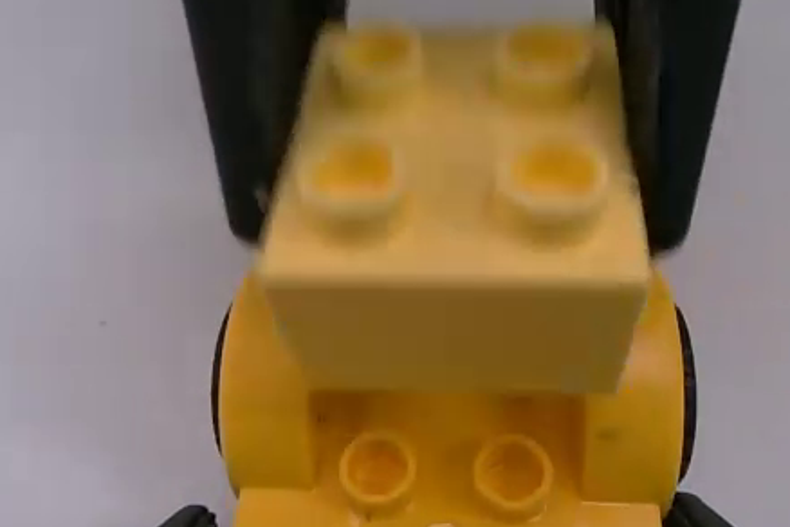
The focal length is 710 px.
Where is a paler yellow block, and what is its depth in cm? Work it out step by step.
Position in the image: (455, 231)
Edges: (271, 209), (641, 209)
Size in pixels = 641 − 271 = 370 px
Actual size ≈ 3.1 cm
Distance = focal length × actual size ÷ size in pixels = 710 × 3.1 ÷ 370 = 5.9 cm
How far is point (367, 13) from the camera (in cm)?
17.2
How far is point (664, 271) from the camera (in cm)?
12.8
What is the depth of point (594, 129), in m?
0.064
